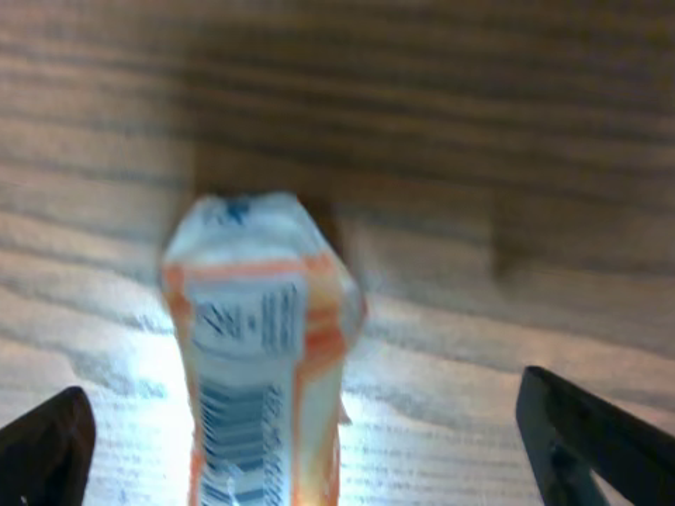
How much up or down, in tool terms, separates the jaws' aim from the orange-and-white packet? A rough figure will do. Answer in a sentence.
To line the gripper up with the orange-and-white packet in its own frame, it must move 33 mm up.
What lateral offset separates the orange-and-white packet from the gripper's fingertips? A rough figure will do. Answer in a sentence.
Measured left/right from the fingertips, the orange-and-white packet sits 5 mm left.
